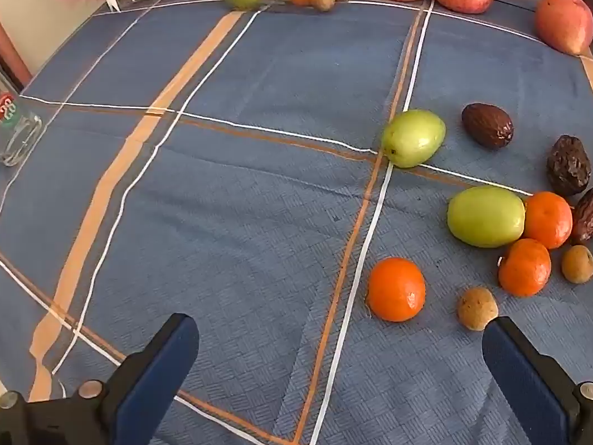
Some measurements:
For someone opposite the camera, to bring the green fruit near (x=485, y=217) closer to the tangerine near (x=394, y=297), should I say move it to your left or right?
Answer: Right.
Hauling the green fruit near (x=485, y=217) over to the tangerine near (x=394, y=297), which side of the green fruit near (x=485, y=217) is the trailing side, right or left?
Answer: Right.
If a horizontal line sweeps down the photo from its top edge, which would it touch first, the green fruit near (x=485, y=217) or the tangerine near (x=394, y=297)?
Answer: The green fruit.
